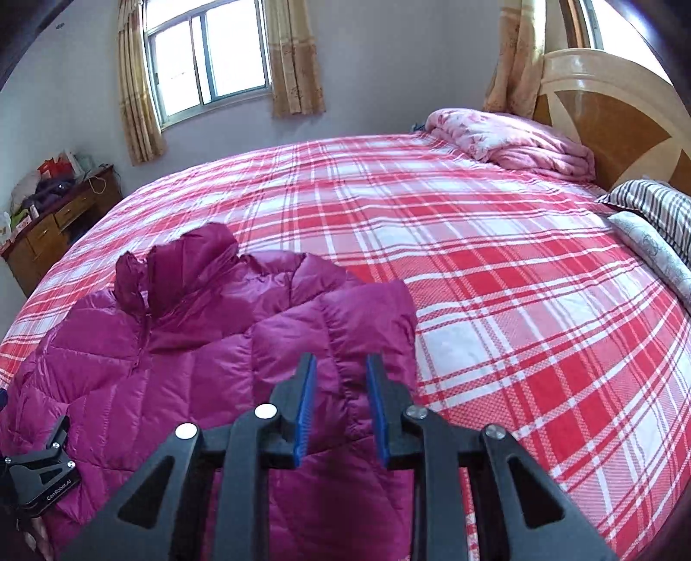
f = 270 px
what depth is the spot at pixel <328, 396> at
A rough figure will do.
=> Approximately 13 cm.
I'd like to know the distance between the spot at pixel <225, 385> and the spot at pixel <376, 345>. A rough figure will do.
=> It's about 10 cm.
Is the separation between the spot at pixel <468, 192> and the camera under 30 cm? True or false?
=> false
